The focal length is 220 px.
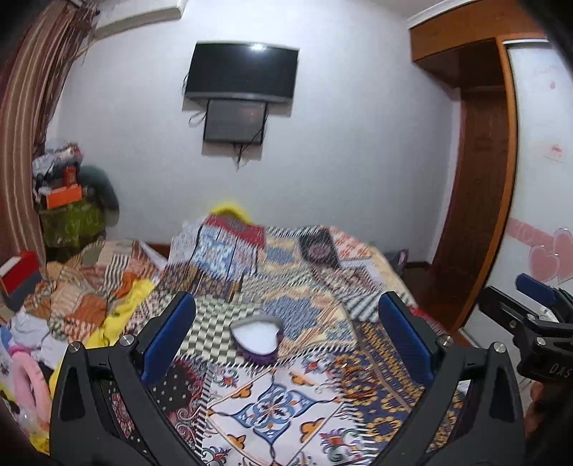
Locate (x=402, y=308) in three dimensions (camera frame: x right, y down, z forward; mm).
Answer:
(55, 37, 90)

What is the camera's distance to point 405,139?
157.1cm

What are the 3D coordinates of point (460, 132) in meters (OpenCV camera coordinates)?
(1.745, -0.998, 1.536)

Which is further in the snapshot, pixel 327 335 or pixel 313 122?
pixel 313 122

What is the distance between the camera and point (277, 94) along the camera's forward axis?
1245mm

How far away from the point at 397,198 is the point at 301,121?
1.046 metres

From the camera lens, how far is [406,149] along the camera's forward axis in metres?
1.599

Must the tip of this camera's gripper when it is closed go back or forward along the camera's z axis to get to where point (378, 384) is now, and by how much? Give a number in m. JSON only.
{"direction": "forward", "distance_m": 0.108}

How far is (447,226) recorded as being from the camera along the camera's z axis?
1796mm

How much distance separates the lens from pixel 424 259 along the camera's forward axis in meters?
2.075

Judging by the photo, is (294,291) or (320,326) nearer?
(320,326)

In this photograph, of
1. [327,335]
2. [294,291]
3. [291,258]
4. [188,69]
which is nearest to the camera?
[327,335]

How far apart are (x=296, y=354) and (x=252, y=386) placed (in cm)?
9.4

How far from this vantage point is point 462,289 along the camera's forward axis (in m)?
1.436

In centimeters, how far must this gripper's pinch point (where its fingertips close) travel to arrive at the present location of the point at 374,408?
22.3

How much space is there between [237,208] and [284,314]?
1191 millimetres

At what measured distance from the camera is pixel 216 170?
1409 millimetres

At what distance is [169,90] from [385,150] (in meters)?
1.700

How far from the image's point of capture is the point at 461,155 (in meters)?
1.563

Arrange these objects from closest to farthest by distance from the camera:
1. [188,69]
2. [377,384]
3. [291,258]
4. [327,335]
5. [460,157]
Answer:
[377,384], [327,335], [291,258], [188,69], [460,157]

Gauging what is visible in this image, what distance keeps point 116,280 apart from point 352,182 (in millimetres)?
1634

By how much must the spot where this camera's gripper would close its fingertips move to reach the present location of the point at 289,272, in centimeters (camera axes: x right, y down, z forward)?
(0.6, 9.6, 55.7)

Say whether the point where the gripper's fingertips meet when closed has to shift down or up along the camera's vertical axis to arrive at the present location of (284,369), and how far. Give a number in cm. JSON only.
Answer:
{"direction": "down", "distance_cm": 17.7}

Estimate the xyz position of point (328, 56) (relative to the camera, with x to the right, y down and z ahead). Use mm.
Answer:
(308, -1301, 1244)

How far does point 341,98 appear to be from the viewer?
54.25 inches

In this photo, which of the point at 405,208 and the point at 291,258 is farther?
the point at 405,208

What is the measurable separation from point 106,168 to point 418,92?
269.2 cm
